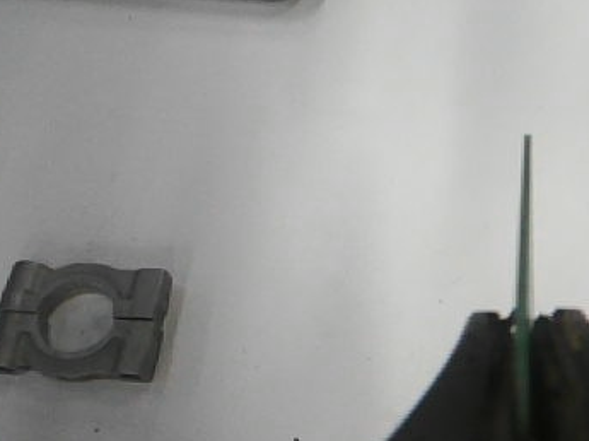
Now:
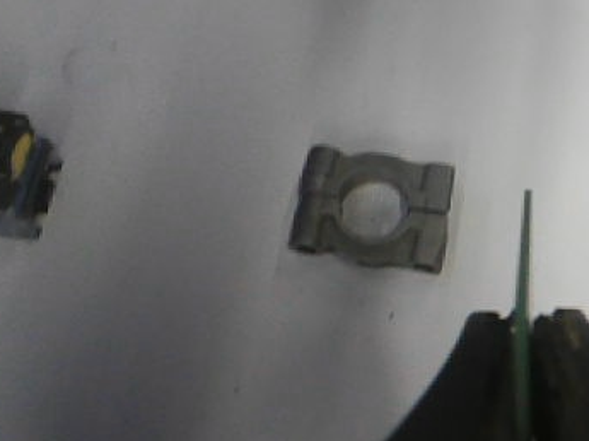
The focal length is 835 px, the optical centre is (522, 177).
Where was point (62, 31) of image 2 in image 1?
out of view
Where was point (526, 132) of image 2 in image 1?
[254, 228]
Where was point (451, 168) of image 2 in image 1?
[164, 273]
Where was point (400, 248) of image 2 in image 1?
[102, 360]
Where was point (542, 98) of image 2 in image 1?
[272, 193]
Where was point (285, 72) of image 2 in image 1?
[0, 187]
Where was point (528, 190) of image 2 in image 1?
[251, 287]
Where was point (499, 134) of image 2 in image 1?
[225, 232]
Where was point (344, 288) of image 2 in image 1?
[46, 406]
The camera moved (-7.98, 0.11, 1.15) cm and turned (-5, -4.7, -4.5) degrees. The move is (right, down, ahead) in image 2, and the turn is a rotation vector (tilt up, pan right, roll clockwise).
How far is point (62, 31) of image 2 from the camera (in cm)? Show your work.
Same point in image 1: out of view, so can't triangulate
Estimated depth ≈ 32.4 cm
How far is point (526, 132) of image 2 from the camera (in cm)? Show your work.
Same point in image 1: (254, 228)
Lens distortion: small
With the camera's turn undone = (254, 228) rotated by (5, 4.7, 4.5) degrees = (328, 137)
Parallax in x = 328 - 526 = -198 px
Pixels from centre = 328 - 522 = -194 px
Depth = (focal length × move right - pixels from centre × move ahead) / parallax = (835 × (-7.98) - (-194) × 1.15) / (-198) = (-6663.3 - (-223.1)) / (-198) = -6440.2 / (-198) = 32.5 cm
